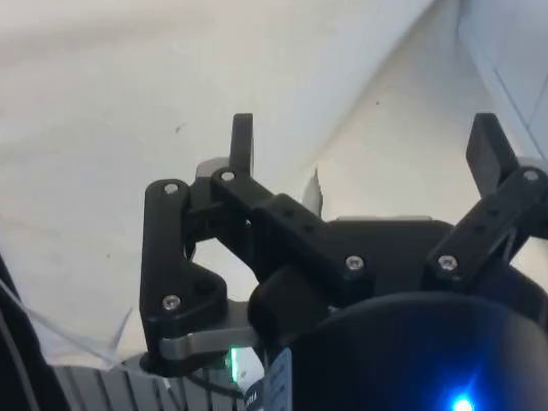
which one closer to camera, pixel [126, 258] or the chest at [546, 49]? The chest at [546, 49].
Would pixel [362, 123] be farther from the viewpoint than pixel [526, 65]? Yep.
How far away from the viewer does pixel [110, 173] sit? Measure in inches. ~26.4 inches.
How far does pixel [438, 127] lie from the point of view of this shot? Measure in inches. ~25.5 inches.
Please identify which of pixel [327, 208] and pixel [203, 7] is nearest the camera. Pixel [203, 7].
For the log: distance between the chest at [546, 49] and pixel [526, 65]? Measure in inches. ~1.2 inches.
